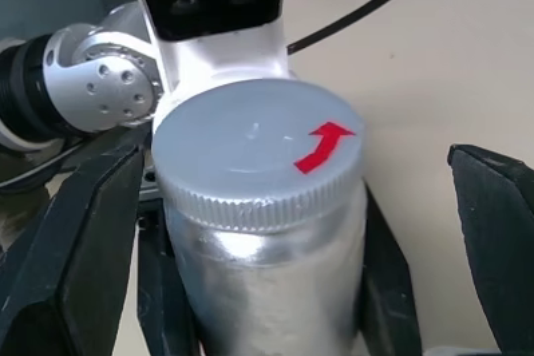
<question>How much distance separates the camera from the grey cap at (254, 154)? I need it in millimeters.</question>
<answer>roughly 119 mm</answer>
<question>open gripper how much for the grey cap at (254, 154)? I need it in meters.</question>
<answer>roughly 0.048 m</answer>
